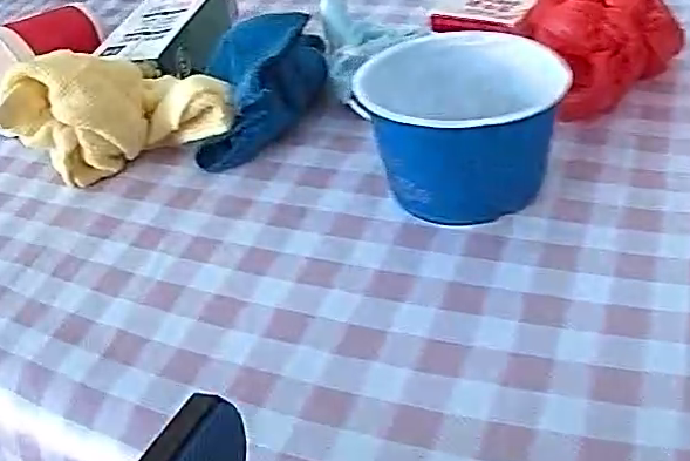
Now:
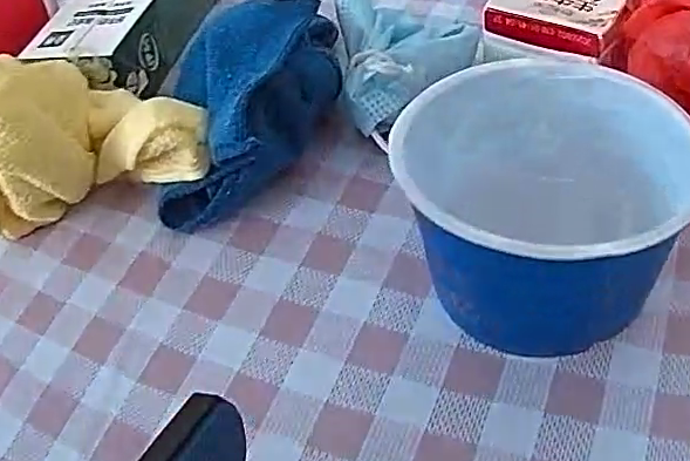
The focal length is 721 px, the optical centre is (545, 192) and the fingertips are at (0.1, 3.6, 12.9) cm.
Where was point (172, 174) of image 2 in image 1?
[206, 129]
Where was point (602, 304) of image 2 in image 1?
[491, 162]
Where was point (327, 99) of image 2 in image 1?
[317, 83]
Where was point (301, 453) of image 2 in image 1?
[290, 286]
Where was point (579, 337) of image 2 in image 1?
[481, 195]
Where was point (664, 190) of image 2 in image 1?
[538, 93]
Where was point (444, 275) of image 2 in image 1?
[394, 175]
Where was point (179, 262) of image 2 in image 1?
[210, 189]
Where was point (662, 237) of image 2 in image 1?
[534, 112]
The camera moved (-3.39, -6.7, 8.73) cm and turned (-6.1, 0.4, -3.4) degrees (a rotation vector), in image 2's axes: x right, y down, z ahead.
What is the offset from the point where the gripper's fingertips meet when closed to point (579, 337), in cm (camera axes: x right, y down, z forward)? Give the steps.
Same point in image 1: (481, 195)
Lens distortion: small
Corrected for the turn = (481, 195) rotated by (6.1, -0.4, 3.4) degrees = (478, 114)
Disparity in y = 114 - 337 = -223 px
Pixels from centre = 114 - 192 = -78 px
Depth = (focal length * move down - pixels from centre * move ahead) / disparity = (721 * (-6.7) - (-78) * 8.73) / (-223) = (-4830.7 - (-680.94)) / (-223) = -4149.76 / (-223) = 18.6 cm
Right of the camera = (x - centre x) * depth / focal length = (579 - 545) * 18.6 / 721 = 0.9 cm
Down from the camera = (y - centre y) * depth / focal length = (337 - 192) * 18.6 / 721 = 3.7 cm
From the fingertips = (right, down, depth) - fingertips = (0.9, 3.7, 18.6) - (0.1, 3.6, 12.9) = (0.8, 0.1, 5.7) cm
Between the fingers? no
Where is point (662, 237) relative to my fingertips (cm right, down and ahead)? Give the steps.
Same point in image 1: (534, 112)
Lens distortion: small
Corrected for the turn = (534, 112) rotated by (6.1, -0.4, 3.4) degrees = (536, 32)
Disparity in y = 32 - 237 = -205 px
Pixels from centre = 32 - 192 = -160 px
Depth = (focal length * move down - pixels from centre * move ahead) / disparity = (721 * (-6.7) - (-160) * 8.73) / (-205) = (-4830.7 - (-1396.8)) / (-205) = -3433.9 / (-205) = 16.8 cm
Right of the camera = (x - centre x) * depth / focal length = (662 - 545) * 16.8 / 721 = 2.7 cm
Down from the camera = (y - centre y) * depth / focal length = (237 - 192) * 16.8 / 721 = 1.0 cm
From the fingertips = (right, down, depth) - fingertips = (2.7, 1.0, 16.8) - (0.1, 3.6, 12.9) = (2.6, -2.6, 3.9) cm
Between the fingers? no
